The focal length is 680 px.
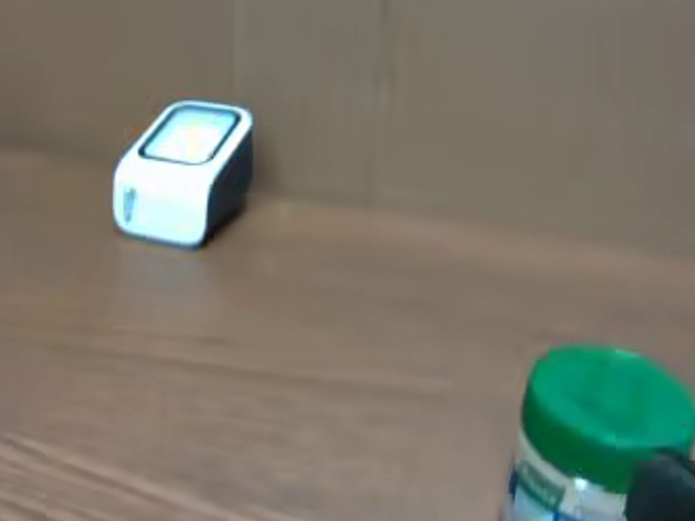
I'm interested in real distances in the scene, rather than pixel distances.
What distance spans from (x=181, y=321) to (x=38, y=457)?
13.9 centimetres

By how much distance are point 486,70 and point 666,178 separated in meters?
0.170

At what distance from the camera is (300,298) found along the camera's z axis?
491 millimetres

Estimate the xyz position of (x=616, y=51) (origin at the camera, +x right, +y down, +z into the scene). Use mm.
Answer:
(208, -163, 532)

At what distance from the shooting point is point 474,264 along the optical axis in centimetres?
54.9

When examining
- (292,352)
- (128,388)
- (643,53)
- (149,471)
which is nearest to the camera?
(149,471)

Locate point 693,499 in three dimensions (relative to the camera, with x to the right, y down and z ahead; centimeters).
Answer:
(4.1, 2.8, 8.5)

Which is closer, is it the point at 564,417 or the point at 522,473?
the point at 564,417

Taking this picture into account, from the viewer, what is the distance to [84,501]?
31.9 centimetres

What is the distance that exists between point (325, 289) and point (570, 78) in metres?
0.261

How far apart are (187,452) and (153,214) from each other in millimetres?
254

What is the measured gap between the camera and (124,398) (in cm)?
38.5

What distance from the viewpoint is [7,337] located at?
432 mm

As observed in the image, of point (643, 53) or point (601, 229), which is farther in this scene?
point (601, 229)

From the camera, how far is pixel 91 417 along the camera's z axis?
14.56 inches

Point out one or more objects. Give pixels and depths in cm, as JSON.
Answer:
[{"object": "jar", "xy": [597, 465], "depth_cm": 25.9}, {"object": "brown cardboard wall", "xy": [587, 26], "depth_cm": 53.1}, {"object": "scanner", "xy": [185, 172], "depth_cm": 53.9}]

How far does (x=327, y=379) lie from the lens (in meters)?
0.411

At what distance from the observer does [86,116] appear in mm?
716
